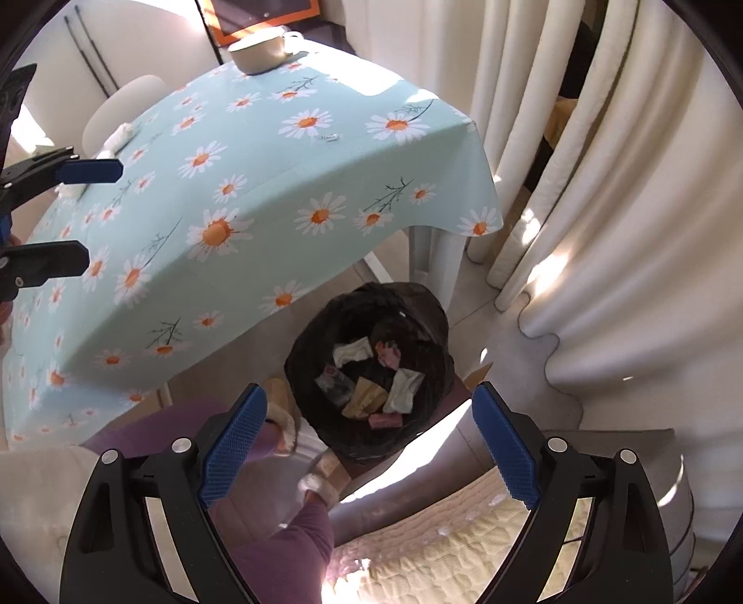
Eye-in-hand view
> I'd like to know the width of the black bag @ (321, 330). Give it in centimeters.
28.2cm
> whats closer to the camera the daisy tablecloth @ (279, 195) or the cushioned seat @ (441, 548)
the daisy tablecloth
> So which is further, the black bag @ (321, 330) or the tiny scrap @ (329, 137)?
the black bag
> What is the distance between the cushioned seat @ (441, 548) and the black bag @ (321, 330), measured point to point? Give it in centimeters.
48.5cm
